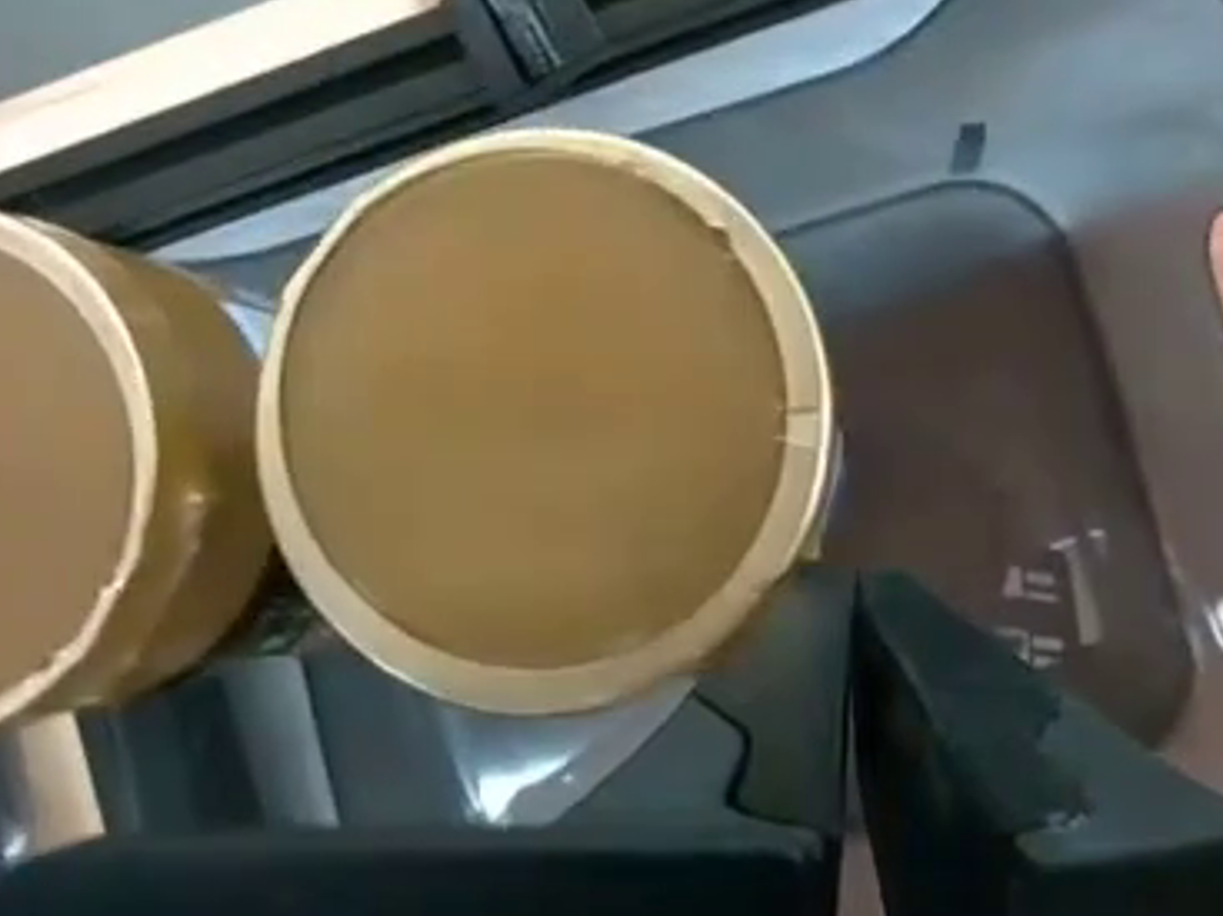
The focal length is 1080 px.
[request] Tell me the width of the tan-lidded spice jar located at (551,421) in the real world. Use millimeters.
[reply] Somewhere near 57 mm.
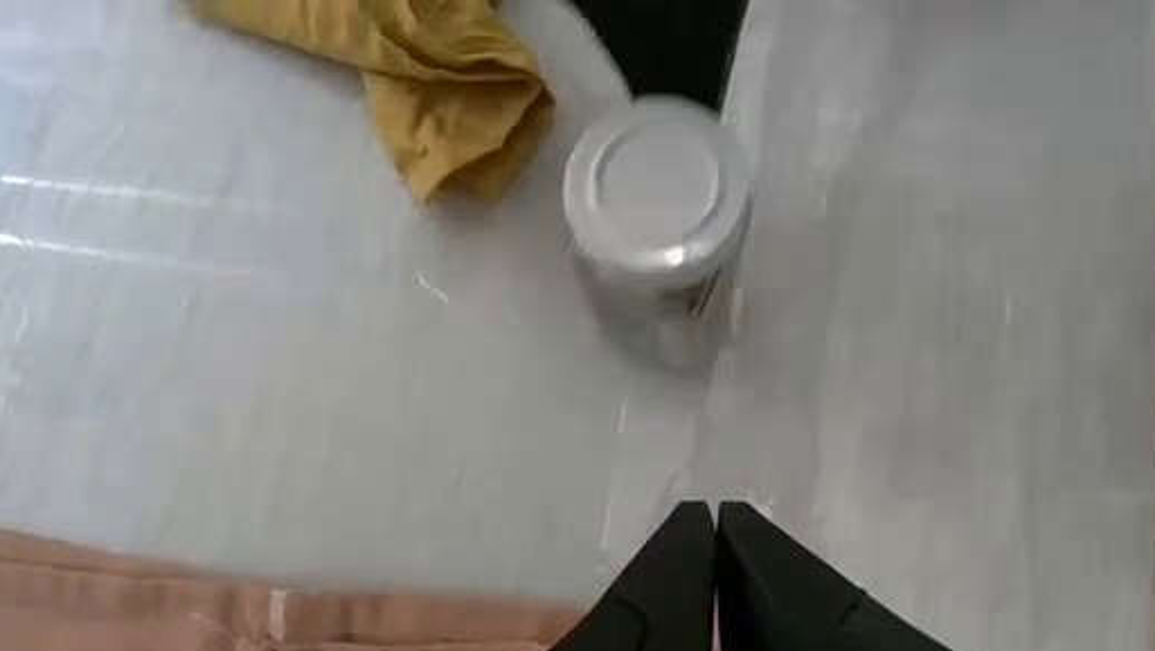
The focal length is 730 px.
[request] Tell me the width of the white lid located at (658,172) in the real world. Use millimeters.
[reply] Somewhere near 44 mm.
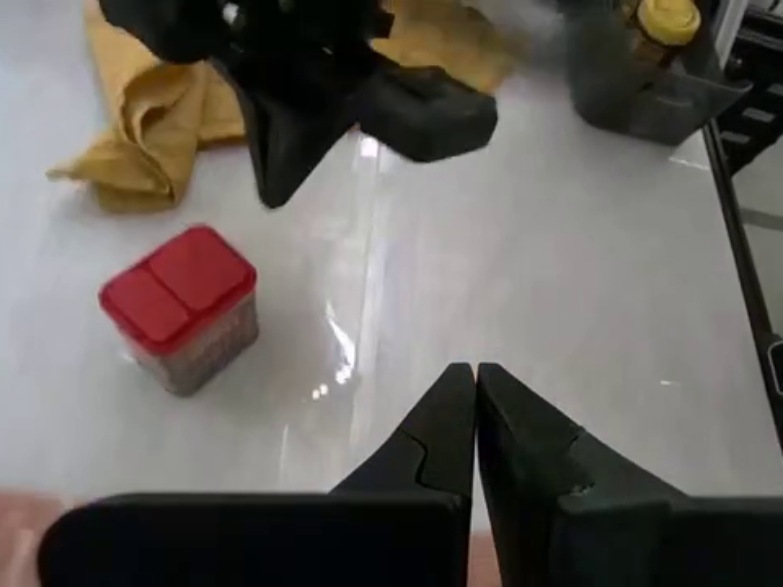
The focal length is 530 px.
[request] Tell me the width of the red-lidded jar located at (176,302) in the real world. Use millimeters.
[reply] Somewhere near 68 mm.
